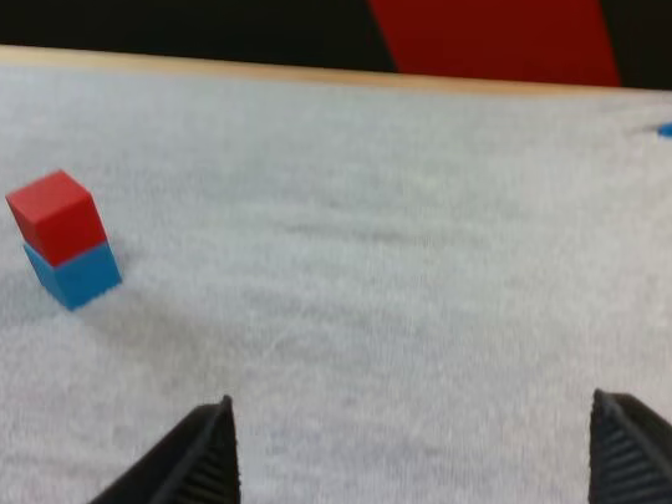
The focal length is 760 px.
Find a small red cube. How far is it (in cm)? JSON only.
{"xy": [55, 213], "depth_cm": 47.4}
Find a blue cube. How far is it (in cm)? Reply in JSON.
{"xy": [77, 281], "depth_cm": 50.6}
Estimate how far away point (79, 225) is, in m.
0.49
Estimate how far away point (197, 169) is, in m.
0.65
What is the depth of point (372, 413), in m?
0.44
